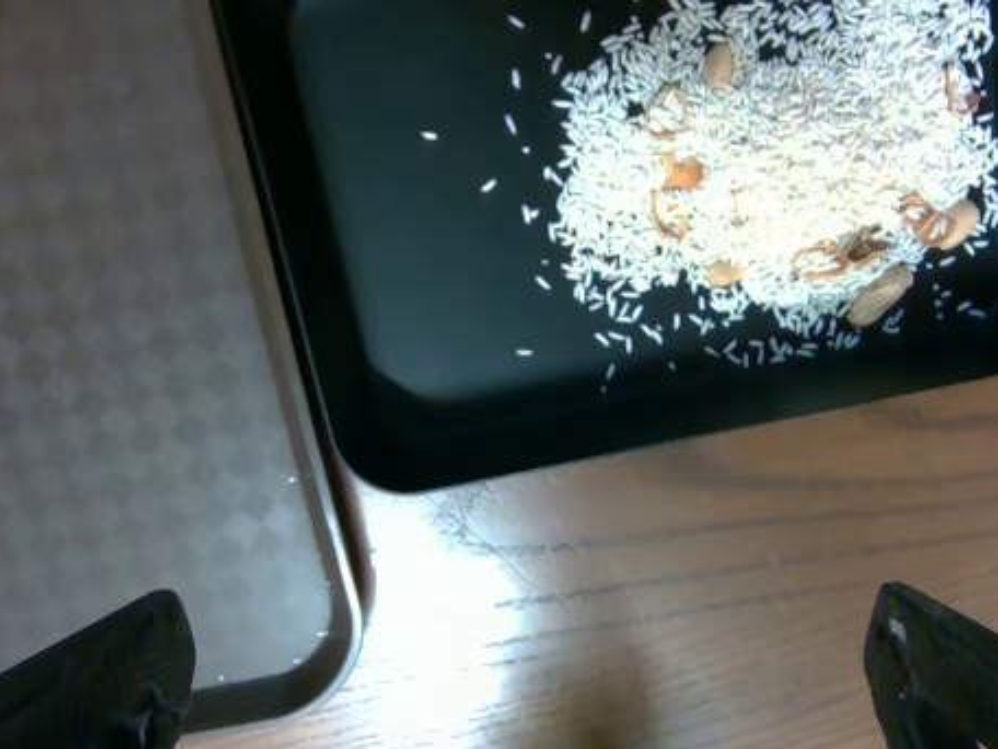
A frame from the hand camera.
**Sideways distance, fingertips to the black tray at pixel (412, 252)?
a. right by 0.040 meters b. left by 0.040 meters**
b.

**Still short of the black tray at pixel (412, 252) after the jaws advance 0.3 meters straight ahead?
a. Yes b. No**
b.

